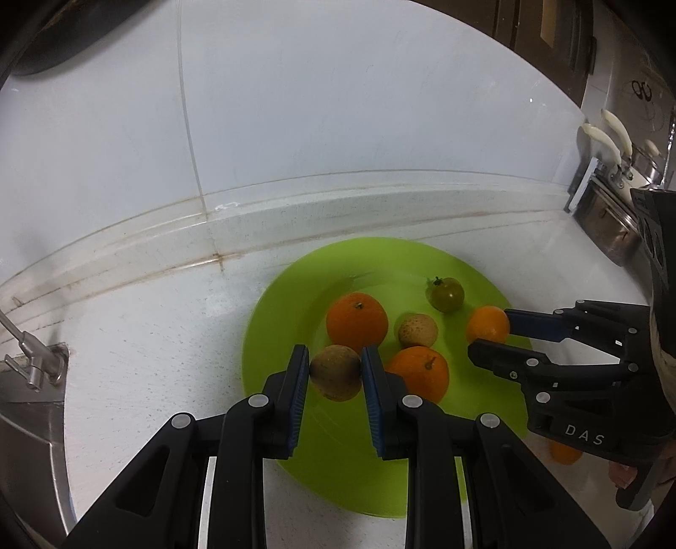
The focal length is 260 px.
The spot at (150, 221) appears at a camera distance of 0.19 m.
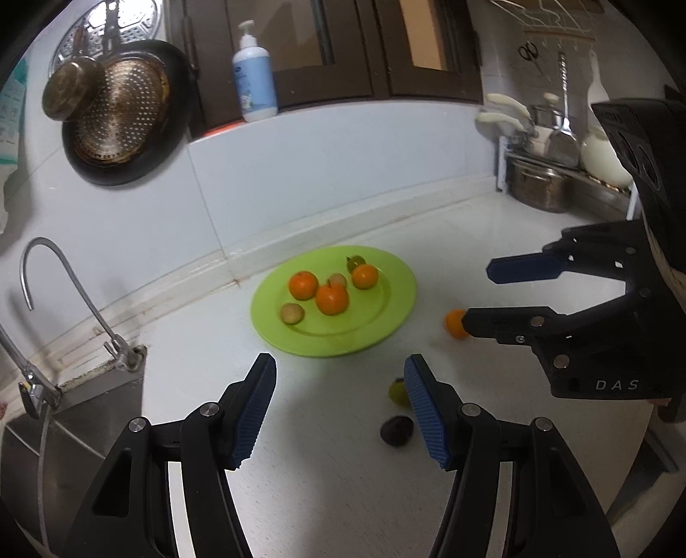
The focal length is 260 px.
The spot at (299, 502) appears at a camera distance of 0.16 m.
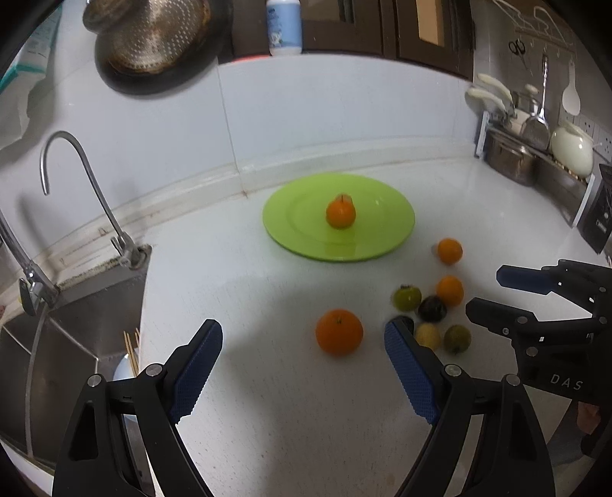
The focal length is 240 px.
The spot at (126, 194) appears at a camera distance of 0.33 m.
